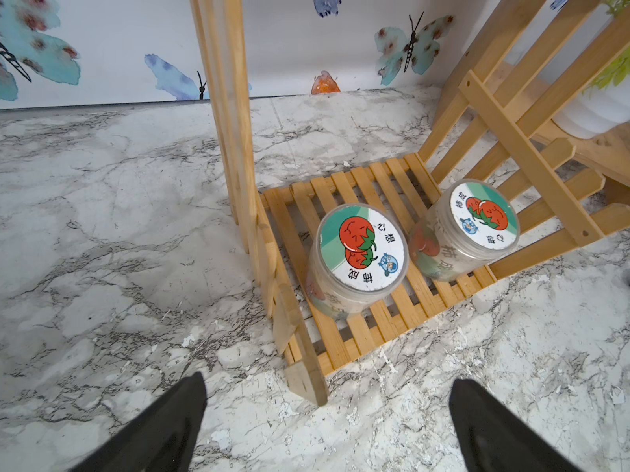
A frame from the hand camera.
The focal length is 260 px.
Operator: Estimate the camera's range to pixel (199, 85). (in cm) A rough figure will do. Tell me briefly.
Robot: Close to 40 cm.
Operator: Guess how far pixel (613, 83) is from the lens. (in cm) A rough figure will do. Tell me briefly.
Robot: 32 cm.
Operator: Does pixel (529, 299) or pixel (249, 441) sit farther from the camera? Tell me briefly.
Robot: I think pixel (529, 299).
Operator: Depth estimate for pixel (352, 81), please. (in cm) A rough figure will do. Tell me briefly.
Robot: Roughly 48 cm from the viewpoint.
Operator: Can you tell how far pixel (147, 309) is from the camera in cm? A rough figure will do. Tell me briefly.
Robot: Roughly 27 cm from the viewpoint.
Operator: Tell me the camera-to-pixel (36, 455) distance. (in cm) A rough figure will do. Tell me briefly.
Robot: 22 cm from the camera.
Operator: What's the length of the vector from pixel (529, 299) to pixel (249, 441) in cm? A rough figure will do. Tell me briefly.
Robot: It's about 39 cm.
